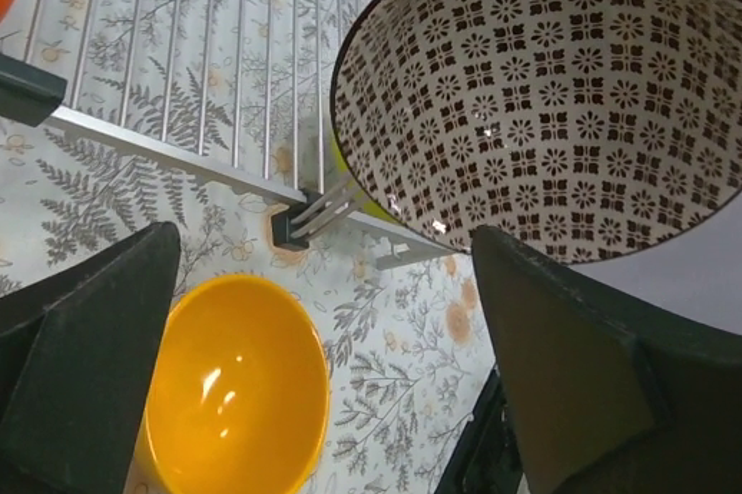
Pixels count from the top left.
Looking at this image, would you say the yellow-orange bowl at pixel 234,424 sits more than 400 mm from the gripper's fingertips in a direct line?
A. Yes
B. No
B

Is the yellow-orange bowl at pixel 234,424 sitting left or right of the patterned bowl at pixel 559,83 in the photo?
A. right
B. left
B

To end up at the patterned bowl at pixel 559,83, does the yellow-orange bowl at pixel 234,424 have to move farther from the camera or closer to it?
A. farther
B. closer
B

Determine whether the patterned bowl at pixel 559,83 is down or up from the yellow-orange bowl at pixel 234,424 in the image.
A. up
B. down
A

